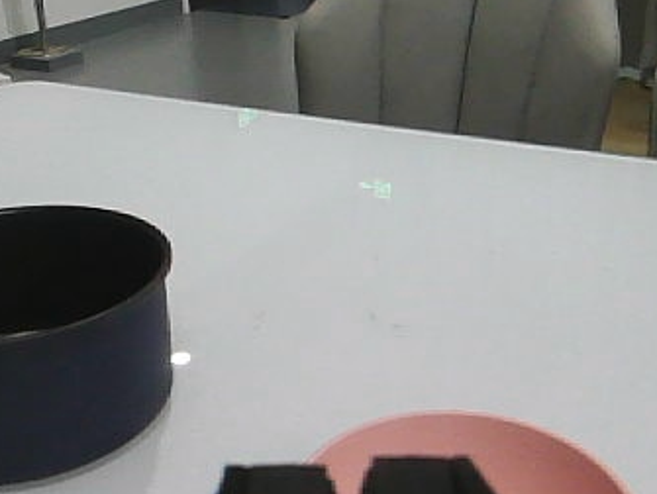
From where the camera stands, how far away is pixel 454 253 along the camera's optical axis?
722mm

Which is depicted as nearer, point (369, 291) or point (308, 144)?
point (369, 291)

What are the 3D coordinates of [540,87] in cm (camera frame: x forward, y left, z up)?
(135.2, -29.5, 22.2)

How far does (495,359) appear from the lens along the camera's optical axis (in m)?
0.578

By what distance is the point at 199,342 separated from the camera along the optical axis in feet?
1.971

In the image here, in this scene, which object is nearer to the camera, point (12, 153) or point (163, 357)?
point (163, 357)

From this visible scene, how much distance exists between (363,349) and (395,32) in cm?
95.8

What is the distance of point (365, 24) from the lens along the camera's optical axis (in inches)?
57.06

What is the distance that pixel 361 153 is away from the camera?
93.5 centimetres

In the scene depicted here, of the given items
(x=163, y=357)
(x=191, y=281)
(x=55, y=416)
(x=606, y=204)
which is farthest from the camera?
(x=606, y=204)

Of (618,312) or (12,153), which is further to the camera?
(12,153)

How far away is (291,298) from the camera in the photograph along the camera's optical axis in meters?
0.654

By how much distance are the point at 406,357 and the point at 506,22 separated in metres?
0.932

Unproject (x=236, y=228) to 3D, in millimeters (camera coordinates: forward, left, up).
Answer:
(772, 74, 15)

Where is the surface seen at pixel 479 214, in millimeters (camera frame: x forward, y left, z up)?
(790, -123, 26)

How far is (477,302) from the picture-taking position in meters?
0.648

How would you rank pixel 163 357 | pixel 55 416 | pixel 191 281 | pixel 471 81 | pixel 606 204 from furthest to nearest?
pixel 471 81 → pixel 606 204 → pixel 191 281 → pixel 163 357 → pixel 55 416

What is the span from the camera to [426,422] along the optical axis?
0.425 metres

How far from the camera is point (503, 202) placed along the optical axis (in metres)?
0.811

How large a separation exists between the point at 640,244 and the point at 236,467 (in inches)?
26.25

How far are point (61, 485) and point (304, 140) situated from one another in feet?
1.841

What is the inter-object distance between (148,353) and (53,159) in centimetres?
48.7

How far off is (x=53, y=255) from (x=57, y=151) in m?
0.387
